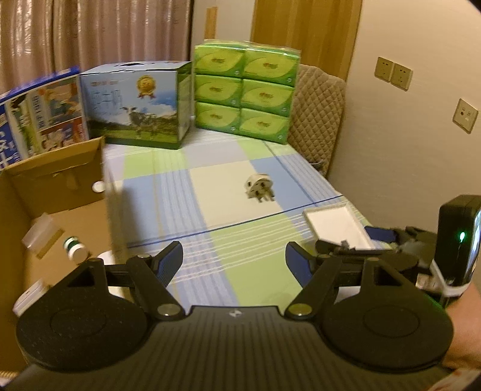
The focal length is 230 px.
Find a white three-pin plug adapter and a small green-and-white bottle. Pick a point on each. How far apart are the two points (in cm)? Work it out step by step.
White three-pin plug adapter: at (259, 189), depth ≈ 42.3 cm
Small green-and-white bottle: at (75, 248), depth ≈ 26.1 cm
Difference across the image ≈ 29.3 cm
Depth difference = 42.3 − 26.1 = 16.2 cm
Straight-line distance = √(difference across the image² + depth difference²) = √(29.3² + 16.2²) = 33.5 cm
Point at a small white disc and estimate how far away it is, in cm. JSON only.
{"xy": [98, 187], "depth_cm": 36.2}
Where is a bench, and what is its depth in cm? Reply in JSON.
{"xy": [210, 210], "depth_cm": 39.8}
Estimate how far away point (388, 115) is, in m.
0.709
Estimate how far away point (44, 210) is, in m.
0.316
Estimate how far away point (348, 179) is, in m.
0.985
